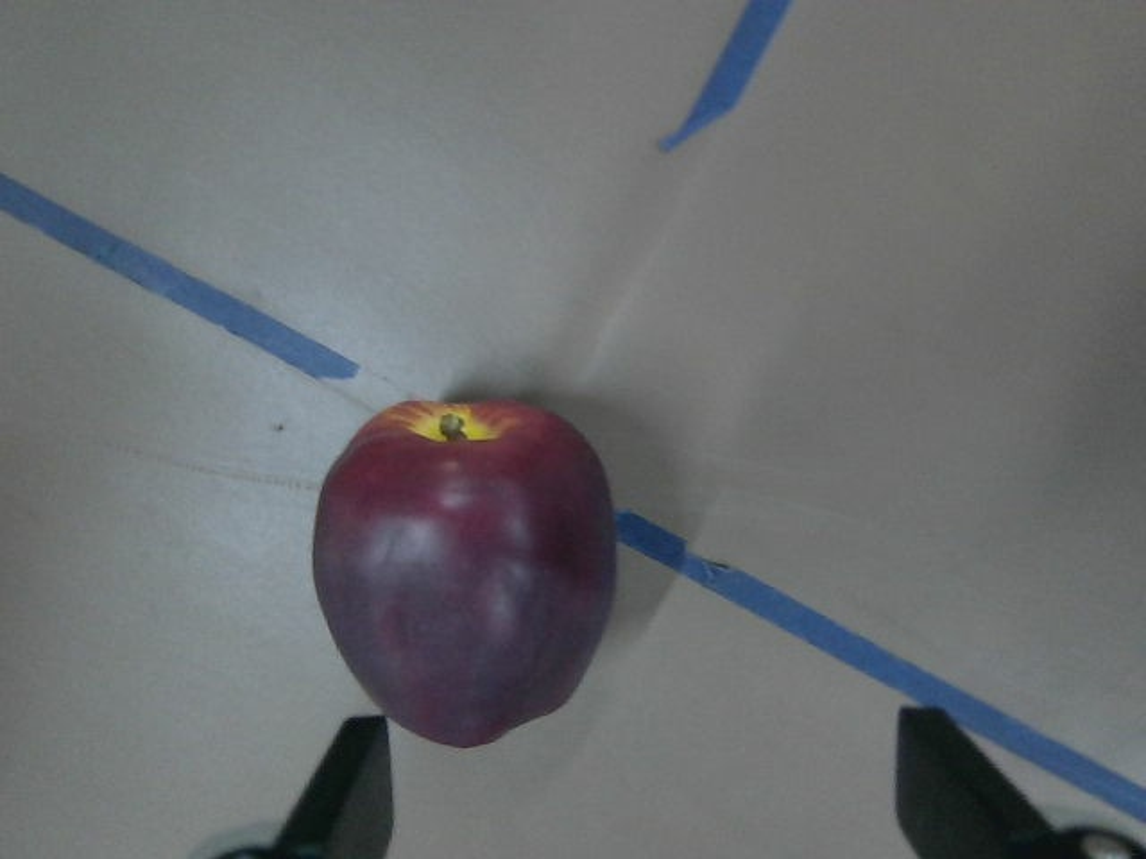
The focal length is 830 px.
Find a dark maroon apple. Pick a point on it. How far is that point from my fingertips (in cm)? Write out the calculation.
Where the fingertips would meet: at (637, 729), depth ≈ 16.0 cm
Dark maroon apple: at (468, 550), depth ≈ 18.8 cm
Forward = object depth − fingertip depth = 18.8 − 16.0 = 2.8 cm
Right of the fingertips ≈ -3.6 cm
Down from the fingertips ≈ -3.0 cm
Distance = √(forward² + right² + down²) = √(2.8² + (-3.6)² + (-3.0)²) = 5.5 cm
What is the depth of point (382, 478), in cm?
19.0
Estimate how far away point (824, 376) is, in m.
0.23
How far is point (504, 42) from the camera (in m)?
0.22
